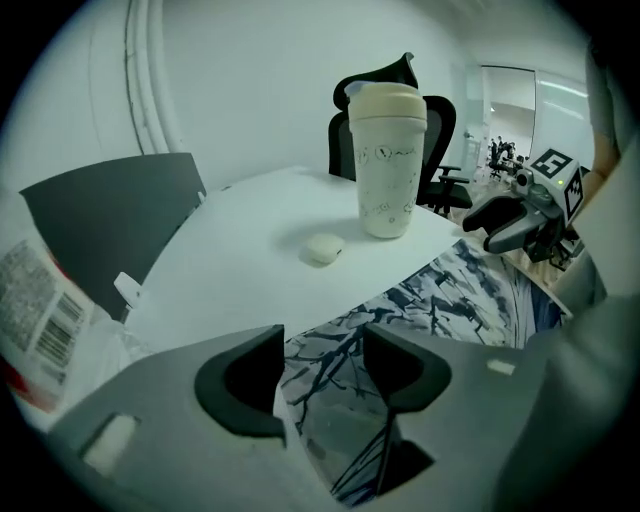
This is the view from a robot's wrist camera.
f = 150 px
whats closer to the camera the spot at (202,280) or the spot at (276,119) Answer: The spot at (202,280), by the look of it.
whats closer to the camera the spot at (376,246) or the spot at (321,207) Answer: The spot at (376,246), by the look of it.
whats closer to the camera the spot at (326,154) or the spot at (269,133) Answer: The spot at (269,133), by the look of it.
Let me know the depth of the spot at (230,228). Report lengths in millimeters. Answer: It's about 298 mm away.
